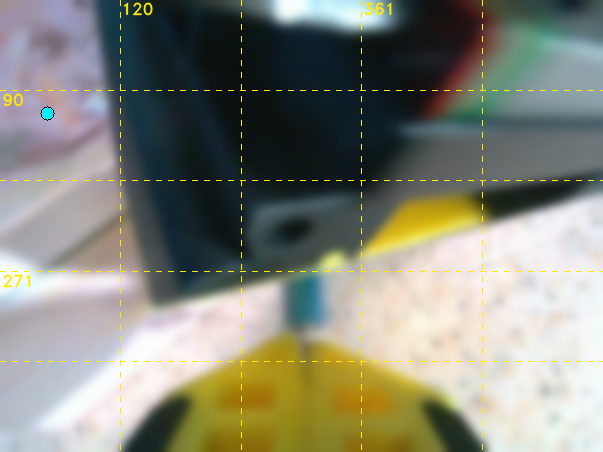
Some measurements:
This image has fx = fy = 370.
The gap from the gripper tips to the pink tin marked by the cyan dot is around 4 inches.
